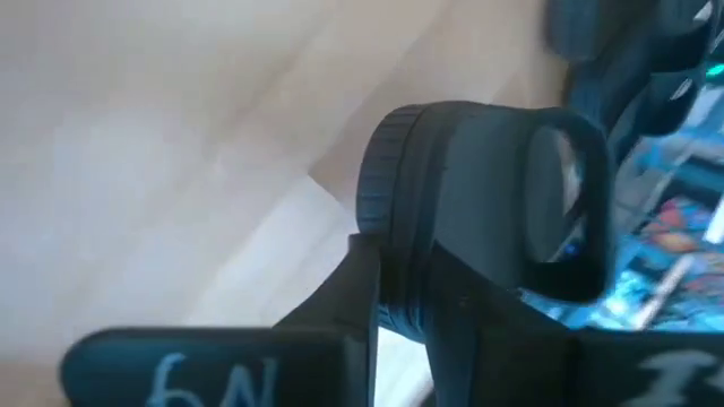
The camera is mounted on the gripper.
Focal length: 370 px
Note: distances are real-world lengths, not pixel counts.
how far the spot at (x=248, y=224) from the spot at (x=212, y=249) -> 2.2 centimeters
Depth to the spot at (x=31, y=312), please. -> 15.3 centimeters
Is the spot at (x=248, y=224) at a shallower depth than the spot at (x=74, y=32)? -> no
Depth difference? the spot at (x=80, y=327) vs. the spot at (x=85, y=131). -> 3.0 centimeters
